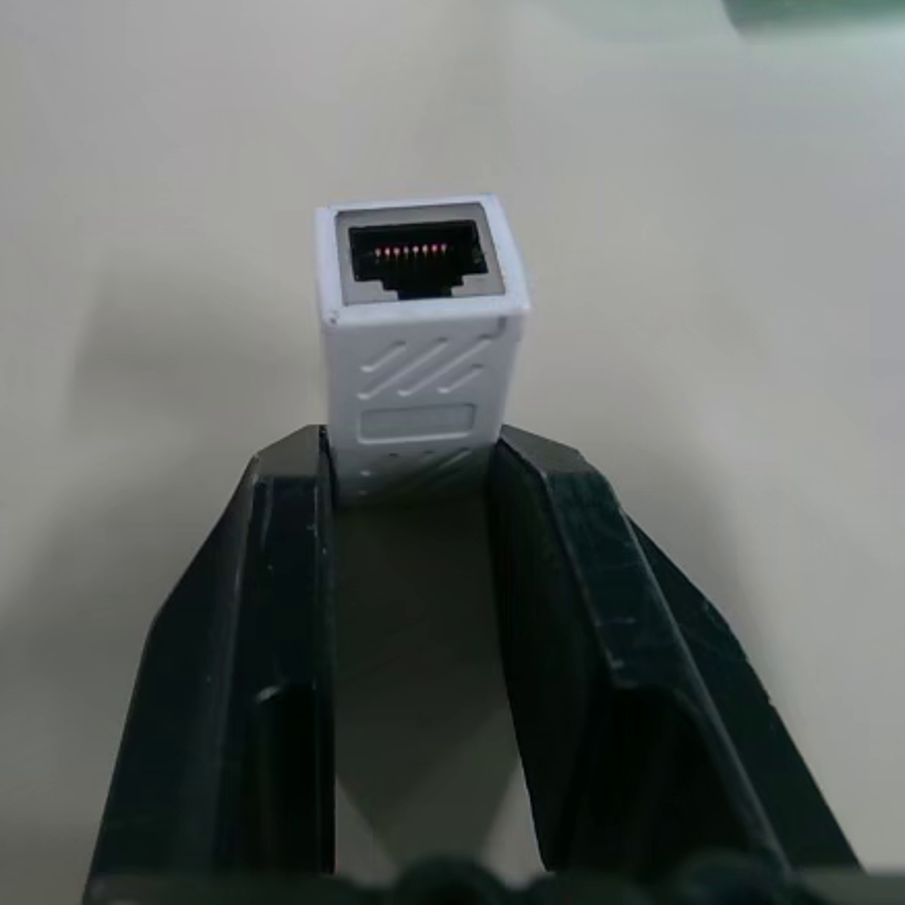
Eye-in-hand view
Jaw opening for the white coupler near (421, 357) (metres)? 0.019 m wide.
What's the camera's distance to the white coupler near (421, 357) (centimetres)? 8.2 cm or so.
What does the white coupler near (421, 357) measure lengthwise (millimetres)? 30 mm.
